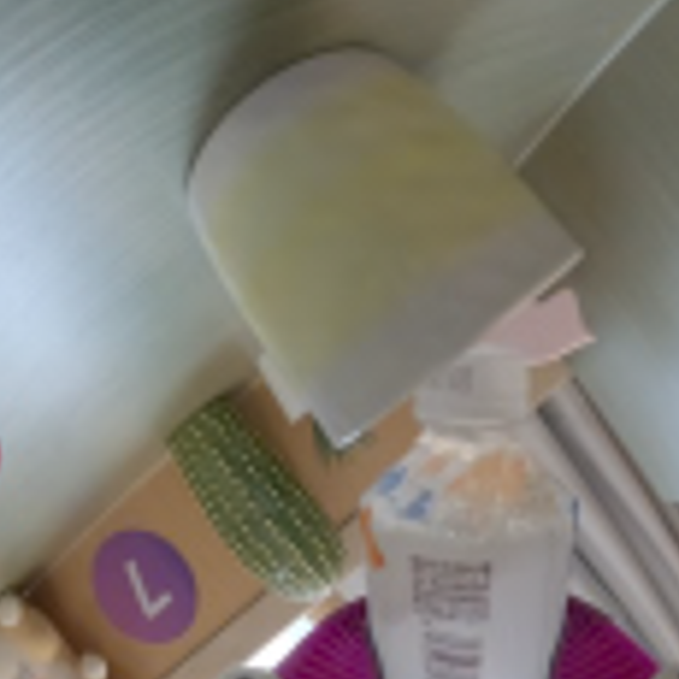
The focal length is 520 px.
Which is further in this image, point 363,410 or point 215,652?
point 215,652

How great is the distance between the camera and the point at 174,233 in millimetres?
161

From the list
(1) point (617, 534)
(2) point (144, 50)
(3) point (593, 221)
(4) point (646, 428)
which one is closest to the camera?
(2) point (144, 50)

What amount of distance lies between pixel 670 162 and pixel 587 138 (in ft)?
0.230

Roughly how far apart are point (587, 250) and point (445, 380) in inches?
13.91

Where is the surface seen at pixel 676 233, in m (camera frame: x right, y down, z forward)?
(0.229, -0.081, 0.301)

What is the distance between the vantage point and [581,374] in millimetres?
518

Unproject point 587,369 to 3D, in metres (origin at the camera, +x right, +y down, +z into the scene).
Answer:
(0.260, 0.028, 0.501)

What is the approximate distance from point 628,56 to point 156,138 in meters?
0.286

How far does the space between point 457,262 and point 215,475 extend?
338 mm

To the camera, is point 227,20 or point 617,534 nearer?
point 227,20

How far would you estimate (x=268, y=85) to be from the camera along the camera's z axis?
0.401 feet

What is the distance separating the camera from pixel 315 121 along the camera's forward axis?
0.391ft

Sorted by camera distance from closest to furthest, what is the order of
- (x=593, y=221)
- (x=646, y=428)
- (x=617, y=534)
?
1. (x=593, y=221)
2. (x=646, y=428)
3. (x=617, y=534)

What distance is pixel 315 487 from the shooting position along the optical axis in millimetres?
481

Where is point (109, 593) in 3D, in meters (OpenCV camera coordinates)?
(-0.249, 0.241, 0.437)

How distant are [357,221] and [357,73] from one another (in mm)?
44

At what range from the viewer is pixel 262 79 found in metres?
0.120

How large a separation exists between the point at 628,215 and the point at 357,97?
0.983 ft

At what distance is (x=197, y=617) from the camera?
0.442 meters

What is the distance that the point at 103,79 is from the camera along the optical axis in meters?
0.083

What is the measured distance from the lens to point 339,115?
0.119 m
